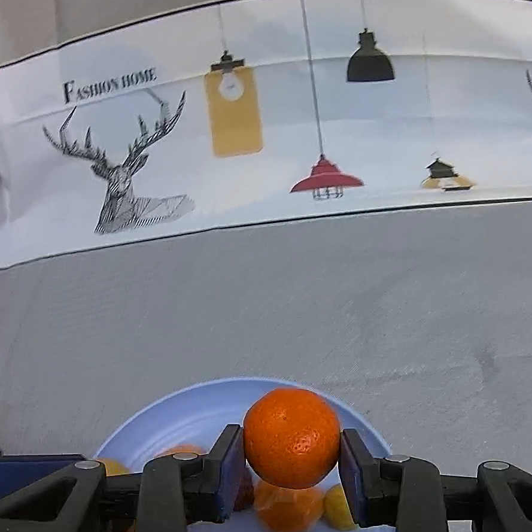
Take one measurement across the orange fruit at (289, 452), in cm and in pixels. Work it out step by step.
True size ≈ 3.3 cm
Edges: (287, 488), (294, 388)
Size in pixels = √((294 − 287)² + (488 − 388)²) = 100 px
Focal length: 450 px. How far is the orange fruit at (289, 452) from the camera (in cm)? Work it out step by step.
Depth = focal length × true size / size in pixels = 450 × 3.3 / 100 = 14.8 cm
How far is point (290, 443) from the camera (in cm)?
13.4
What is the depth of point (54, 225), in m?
0.500
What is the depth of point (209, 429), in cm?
27.9
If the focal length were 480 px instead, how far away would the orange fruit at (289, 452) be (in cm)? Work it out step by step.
Depth = focal length × true size / size in pixels = 480 × 3.3 / 100 = 15.8 cm
